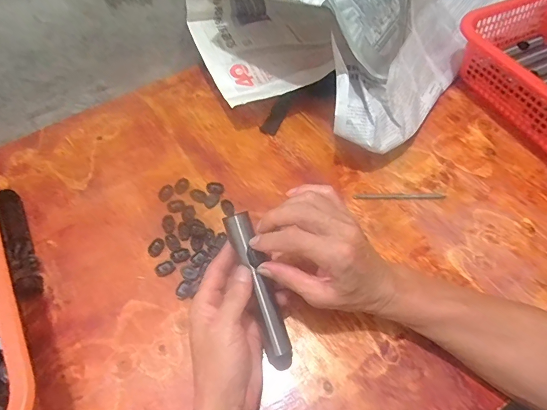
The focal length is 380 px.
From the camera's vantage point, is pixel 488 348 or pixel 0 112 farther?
pixel 0 112

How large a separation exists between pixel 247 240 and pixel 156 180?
0.195 meters

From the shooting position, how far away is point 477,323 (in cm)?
34.0

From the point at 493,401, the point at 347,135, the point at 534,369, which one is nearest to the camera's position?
the point at 534,369

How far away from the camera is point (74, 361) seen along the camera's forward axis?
0.369m

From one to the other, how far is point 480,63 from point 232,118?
363 millimetres

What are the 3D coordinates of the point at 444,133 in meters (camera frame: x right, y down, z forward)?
(0.245, -0.103, 0.541)

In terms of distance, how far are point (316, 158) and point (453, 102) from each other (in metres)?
0.242

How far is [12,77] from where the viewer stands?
466 mm

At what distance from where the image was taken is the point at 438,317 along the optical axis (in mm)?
348

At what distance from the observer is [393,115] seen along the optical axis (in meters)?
0.475

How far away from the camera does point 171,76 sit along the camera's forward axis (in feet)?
1.933

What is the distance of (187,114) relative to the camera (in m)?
0.552

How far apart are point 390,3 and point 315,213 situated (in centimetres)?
30.6

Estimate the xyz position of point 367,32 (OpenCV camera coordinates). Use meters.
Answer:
(0.107, -0.197, 0.430)

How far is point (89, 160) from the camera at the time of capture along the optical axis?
0.504 metres

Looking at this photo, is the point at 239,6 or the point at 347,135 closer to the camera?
the point at 347,135

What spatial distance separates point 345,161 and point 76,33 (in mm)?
379

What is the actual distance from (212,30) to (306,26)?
146 mm

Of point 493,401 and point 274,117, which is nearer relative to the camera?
point 493,401

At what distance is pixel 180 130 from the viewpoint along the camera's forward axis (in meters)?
0.535

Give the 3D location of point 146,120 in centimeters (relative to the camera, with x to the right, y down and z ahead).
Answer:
(-18.3, -12.2, 54.3)

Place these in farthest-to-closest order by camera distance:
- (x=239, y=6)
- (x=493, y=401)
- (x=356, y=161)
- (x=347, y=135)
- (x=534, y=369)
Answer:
(x=239, y=6) → (x=356, y=161) → (x=347, y=135) → (x=493, y=401) → (x=534, y=369)
